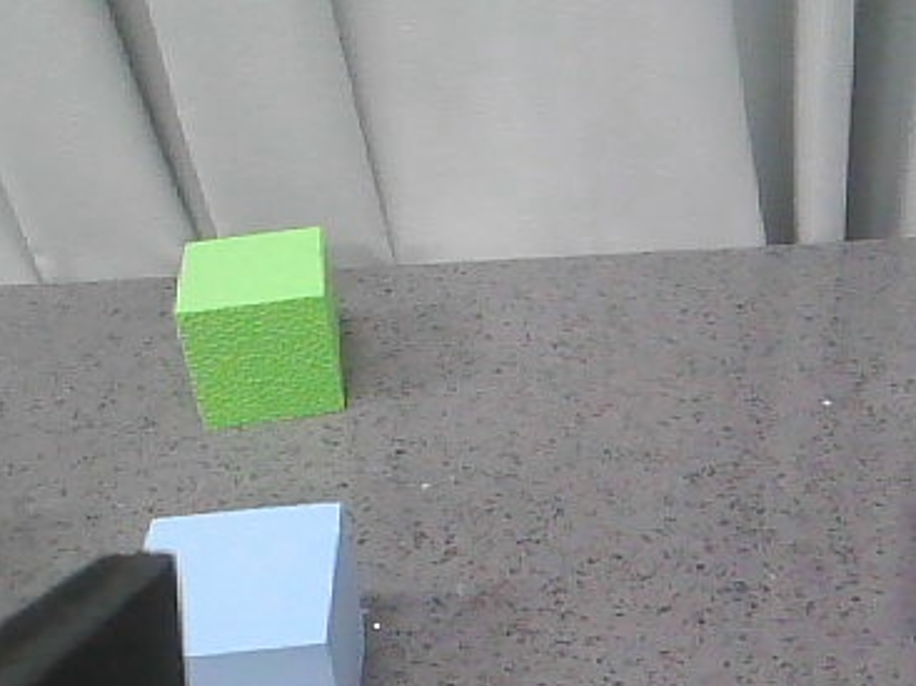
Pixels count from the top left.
Looking at the green foam cube seen at <253, 308> and the medium blue block seen at <270, 614>, the one further back is the green foam cube.
The span of the green foam cube seen at <253, 308> from edge to edge is 6.3 cm.
